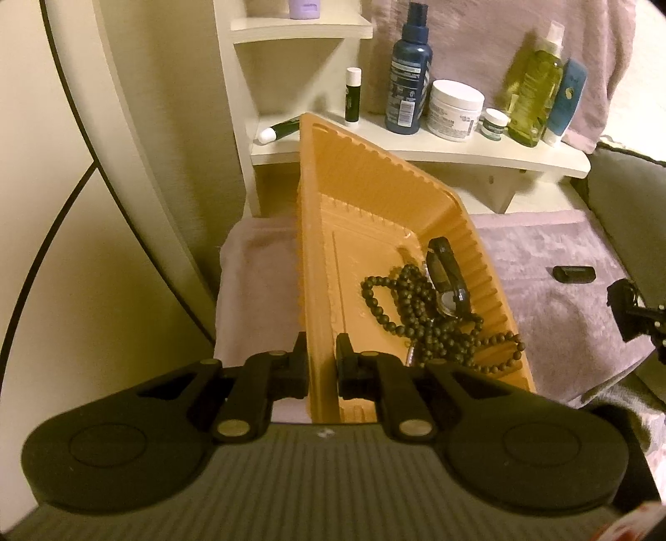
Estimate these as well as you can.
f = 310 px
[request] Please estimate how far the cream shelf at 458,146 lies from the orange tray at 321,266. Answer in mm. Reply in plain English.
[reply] Going straight from the cream shelf at 458,146 to the orange tray at 321,266 covers 268 mm.
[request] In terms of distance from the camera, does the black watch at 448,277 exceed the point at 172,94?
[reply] Nope.
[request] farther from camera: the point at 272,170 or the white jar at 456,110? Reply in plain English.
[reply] Of the pair the point at 272,170 and the white jar at 456,110, the one farther out is the point at 272,170.
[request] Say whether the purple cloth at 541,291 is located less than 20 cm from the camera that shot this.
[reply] Nope.
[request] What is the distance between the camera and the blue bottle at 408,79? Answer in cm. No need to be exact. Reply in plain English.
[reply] The depth of the blue bottle at 408,79 is 27 cm.
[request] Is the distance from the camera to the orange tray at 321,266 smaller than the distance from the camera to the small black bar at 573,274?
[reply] Yep.
